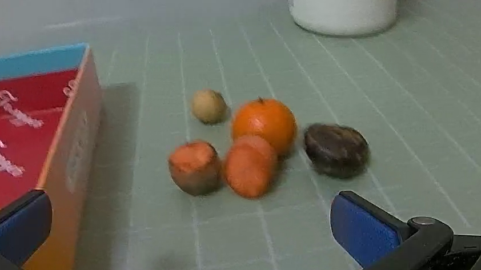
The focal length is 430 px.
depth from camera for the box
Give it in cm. The camera sees the box at a depth of 25.5 cm.
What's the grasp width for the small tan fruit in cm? To fit around the small tan fruit, the fingers should spread 3.0 cm.
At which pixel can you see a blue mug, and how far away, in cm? This image doesn't seem to have a blue mug in it.
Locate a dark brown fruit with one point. (x=336, y=149)
